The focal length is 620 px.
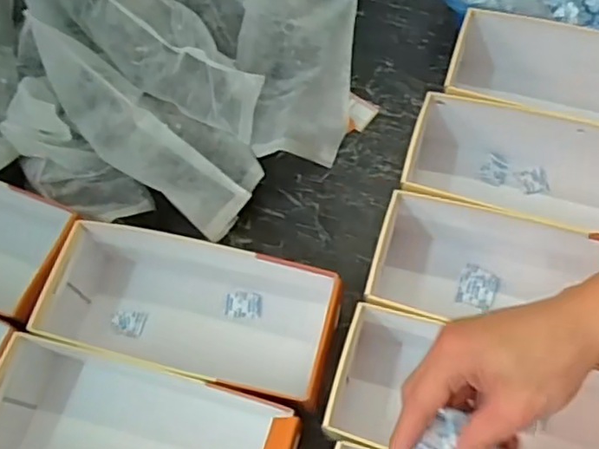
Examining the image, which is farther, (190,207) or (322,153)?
(322,153)

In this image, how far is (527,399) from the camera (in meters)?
0.361

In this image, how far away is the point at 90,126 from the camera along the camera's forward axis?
705mm

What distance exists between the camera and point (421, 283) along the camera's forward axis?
676 mm

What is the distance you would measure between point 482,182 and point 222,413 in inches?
15.29

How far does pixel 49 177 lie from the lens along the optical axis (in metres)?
0.698

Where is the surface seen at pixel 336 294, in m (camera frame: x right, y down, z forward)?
(0.036, 0.067, 0.595)

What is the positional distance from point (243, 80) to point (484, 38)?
297 millimetres

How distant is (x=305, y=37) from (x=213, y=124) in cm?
15.1

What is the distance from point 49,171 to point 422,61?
18.95 inches

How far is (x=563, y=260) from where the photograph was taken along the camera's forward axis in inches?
25.54

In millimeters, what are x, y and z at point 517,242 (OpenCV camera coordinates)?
(234, 19, 661)

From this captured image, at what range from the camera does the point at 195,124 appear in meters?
0.713

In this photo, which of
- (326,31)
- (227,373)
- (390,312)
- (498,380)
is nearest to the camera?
(498,380)

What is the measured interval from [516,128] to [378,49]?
21.5cm

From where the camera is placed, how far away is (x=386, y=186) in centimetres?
72.8

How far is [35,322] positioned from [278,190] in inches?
11.74

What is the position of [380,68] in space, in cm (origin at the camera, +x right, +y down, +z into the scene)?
(10.5, -20.4, 80.9)

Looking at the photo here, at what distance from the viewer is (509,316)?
14.58 inches

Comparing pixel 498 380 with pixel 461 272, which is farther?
pixel 461 272

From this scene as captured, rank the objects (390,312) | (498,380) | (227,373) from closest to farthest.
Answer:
1. (498,380)
2. (390,312)
3. (227,373)

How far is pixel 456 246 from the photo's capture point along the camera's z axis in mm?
687

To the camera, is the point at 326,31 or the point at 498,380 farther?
the point at 326,31
